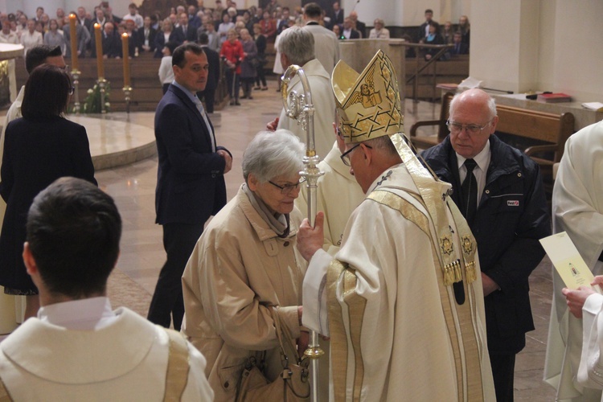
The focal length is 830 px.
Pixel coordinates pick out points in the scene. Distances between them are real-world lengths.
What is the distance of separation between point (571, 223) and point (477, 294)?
2.98ft

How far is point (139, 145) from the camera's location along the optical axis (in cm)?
998

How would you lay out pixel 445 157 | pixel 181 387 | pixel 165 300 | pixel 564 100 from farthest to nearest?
pixel 564 100
pixel 165 300
pixel 445 157
pixel 181 387

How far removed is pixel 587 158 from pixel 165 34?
16318 mm

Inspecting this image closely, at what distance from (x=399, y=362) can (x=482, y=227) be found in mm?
967

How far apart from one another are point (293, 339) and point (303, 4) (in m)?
24.1

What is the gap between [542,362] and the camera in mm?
4281

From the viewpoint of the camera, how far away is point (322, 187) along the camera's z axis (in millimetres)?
3291

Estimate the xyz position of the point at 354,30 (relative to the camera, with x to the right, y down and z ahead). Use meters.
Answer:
(1.18, -3.83, 18.58)

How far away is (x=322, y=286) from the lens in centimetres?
250

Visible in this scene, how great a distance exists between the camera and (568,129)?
6.94 meters

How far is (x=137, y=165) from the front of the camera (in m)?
9.69

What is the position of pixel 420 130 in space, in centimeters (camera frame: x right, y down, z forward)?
(183, -108, 1267)

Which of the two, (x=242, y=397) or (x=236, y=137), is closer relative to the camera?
(x=242, y=397)

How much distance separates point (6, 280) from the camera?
3.87 meters

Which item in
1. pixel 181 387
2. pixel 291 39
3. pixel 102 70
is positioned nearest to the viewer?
pixel 181 387

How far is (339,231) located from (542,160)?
13.5 ft

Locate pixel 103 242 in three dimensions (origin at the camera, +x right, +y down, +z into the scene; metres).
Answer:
(-0.37, 0.08, 1.54)

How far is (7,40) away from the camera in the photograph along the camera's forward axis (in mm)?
19078

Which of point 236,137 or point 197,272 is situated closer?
point 197,272

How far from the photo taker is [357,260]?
2.40 metres

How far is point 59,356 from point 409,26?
18.7 meters

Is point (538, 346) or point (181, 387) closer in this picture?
point (181, 387)
